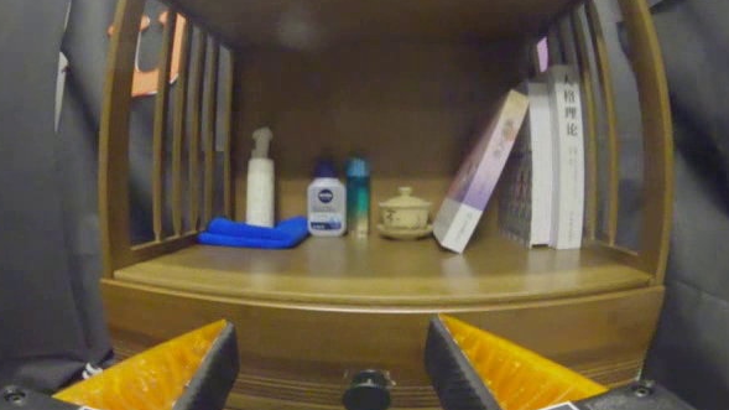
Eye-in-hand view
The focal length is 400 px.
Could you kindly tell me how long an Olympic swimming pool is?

50 metres

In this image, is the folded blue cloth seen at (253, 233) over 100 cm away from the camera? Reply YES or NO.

NO.

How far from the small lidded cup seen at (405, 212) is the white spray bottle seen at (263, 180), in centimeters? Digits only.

23.8

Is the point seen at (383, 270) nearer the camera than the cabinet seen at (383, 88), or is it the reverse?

point seen at (383, 270)

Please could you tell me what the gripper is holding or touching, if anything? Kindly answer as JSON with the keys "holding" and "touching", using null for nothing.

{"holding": null, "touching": null}

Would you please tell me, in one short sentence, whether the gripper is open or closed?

The gripper is open.

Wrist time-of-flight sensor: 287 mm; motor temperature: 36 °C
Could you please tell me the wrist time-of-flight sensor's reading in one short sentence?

The wrist time-of-flight sensor reads 287 mm.

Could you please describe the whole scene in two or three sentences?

A brown wooden cabinet with slatted sides has an open shelf above a drawer with a dark round knob. On the shelf are a folded blue cloth, a white pump bottle, a white bottle with a dark blue cap, a teal bottle, a lidded cream-coloured cup on a saucer and some books, one of which is leaning. Dark grey fabric hangs on both sides of the cabinet.

